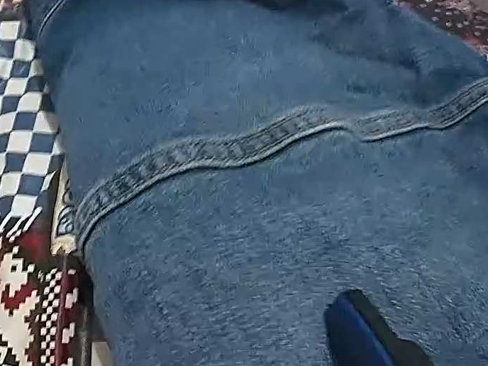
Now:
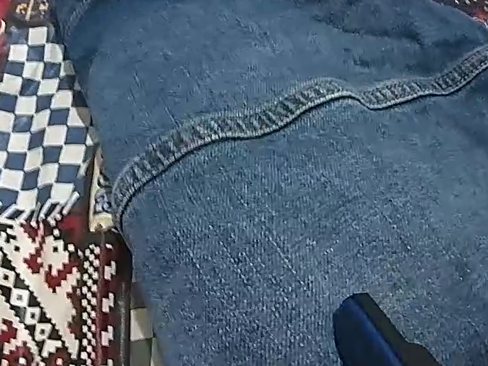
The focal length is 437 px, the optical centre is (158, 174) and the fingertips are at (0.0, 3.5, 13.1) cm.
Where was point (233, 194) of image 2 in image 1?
[208, 230]
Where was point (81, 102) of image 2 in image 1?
[50, 107]
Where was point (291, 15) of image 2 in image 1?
[283, 32]
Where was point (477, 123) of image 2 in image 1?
[473, 162]
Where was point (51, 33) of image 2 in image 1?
[23, 29]
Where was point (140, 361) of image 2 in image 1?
out of view
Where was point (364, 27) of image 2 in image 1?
[358, 49]
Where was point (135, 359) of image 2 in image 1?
out of view
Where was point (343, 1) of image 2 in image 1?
[338, 20]
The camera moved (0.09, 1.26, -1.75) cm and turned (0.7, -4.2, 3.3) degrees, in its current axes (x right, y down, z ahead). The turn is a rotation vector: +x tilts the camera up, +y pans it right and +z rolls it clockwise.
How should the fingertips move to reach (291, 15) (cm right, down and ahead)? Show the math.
In image 1: (283, 32)
Lens distortion: too large to triangulate
Depth by eye ≈ 20.6 cm
Right of the camera ≈ 6.8 cm
Down from the camera ≈ -8.1 cm
Offset = (right, down, depth) - fingertips = (6.8, -8.1, 20.6) - (0.0, 3.5, 13.1) = (6.8, -11.6, 7.5) cm
If I closed now, would that point be between the fingertips? no
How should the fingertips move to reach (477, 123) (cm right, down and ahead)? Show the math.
In image 1: (473, 162)
Lens distortion: too large to triangulate
Depth by eye ≈ 16.4 cm
Right of the camera ≈ 15.0 cm
Down from the camera ≈ -2.4 cm
Offset = (right, down, depth) - fingertips = (15.0, -2.4, 16.4) - (0.0, 3.5, 13.1) = (15.0, -5.9, 3.3) cm
If I closed now, would that point be between the fingertips? no
